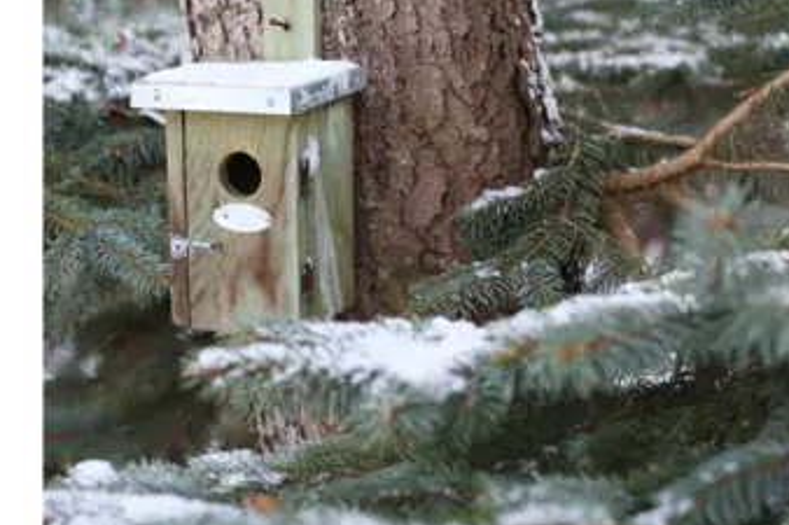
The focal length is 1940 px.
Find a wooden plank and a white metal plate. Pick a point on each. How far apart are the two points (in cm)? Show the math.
Wooden plank: at (241, 255), depth ≈ 205.0 cm
White metal plate: at (248, 87), depth ≈ 199.4 cm
Offset across the image ≈ 17.5 cm
Depth offset = 205.0 − 199.4 = 5.6 cm
Total distance = √(offset across the image² + depth offset²) = √(17.5² + 5.6²) = 18.4 cm
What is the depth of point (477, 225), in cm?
212.3
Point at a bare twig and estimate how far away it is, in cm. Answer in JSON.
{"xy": [713, 136], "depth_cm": 217.8}
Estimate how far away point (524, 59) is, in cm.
222.1
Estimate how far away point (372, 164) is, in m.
2.175
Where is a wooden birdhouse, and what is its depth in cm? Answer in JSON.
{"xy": [262, 169], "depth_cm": 202.8}
